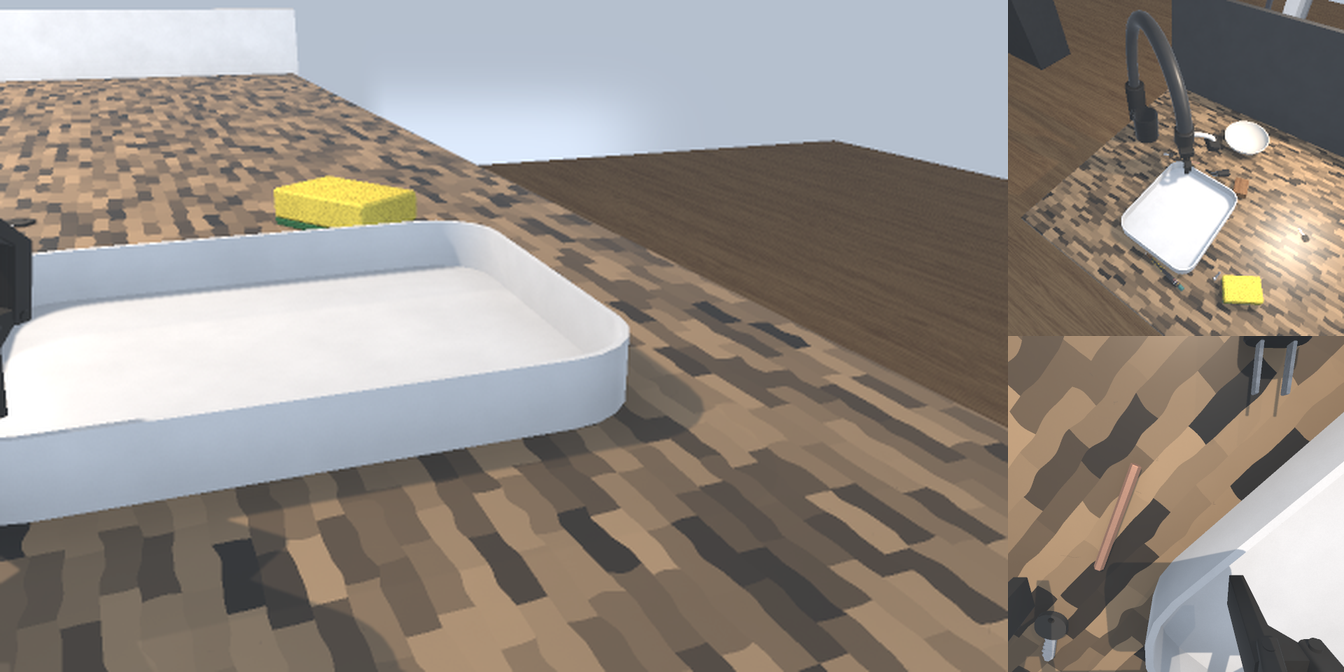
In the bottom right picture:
- If you measured from the camera, would the key at [1051, 631] or the surface at [1095, 458] be closer?
- the surface at [1095, 458]
- Guess how far the surface at [1098, 464] is from the lens. Give it in millimetres.
- 121 mm
- the depth at the surface at [1332, 575]? Give it in millimetres.
- 135 mm
- Of the surface at [1055, 336] and the surface at [1251, 575], which has the smaller depth?
- the surface at [1055, 336]
- From where this photo was taken, how far away is the surface at [1338, 559]? Give it in millimetres.
- 132 mm
- Estimate, in the real 3D scene, the distance from the surface at [1338, 559] to the key at [1051, 631]. Give it in millimetres.
- 171 mm
